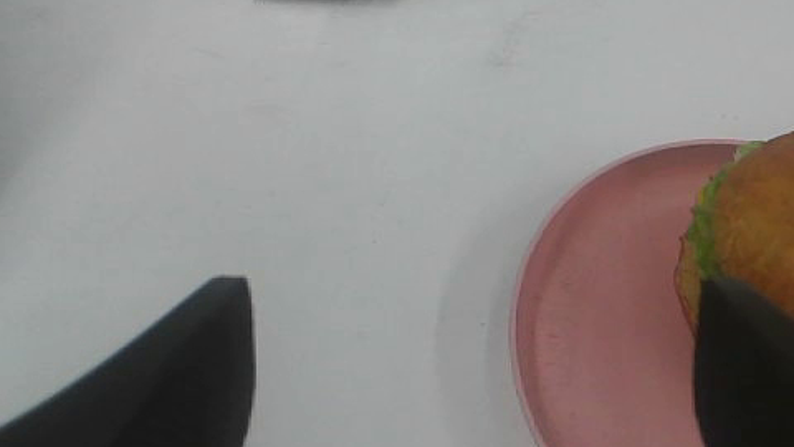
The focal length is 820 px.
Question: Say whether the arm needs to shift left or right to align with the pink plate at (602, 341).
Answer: right

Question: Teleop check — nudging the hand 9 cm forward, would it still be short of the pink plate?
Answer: yes

